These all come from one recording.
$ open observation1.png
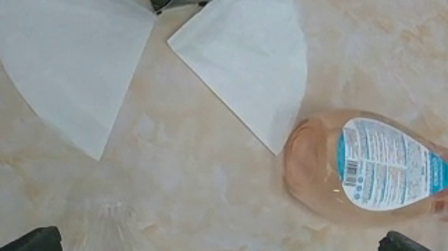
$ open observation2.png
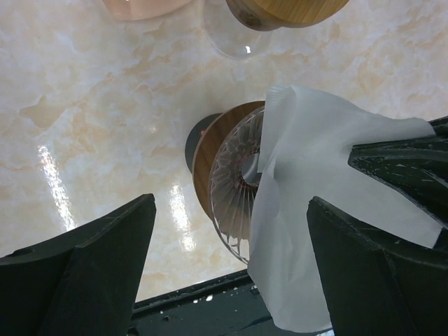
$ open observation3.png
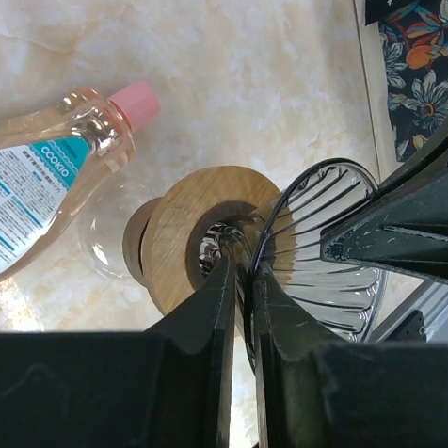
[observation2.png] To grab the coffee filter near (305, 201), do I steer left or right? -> right
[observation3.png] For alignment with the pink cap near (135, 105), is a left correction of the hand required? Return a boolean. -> true
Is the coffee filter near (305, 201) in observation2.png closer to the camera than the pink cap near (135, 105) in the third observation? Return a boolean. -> true
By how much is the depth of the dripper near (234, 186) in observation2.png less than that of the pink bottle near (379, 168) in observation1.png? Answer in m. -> 0.211
